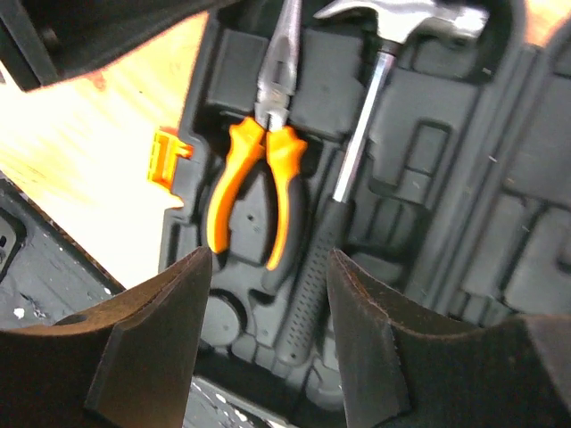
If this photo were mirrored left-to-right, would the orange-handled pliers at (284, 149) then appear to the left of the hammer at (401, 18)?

no

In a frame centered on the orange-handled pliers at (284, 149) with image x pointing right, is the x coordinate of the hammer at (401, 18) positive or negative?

positive

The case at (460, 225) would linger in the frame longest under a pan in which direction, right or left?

right

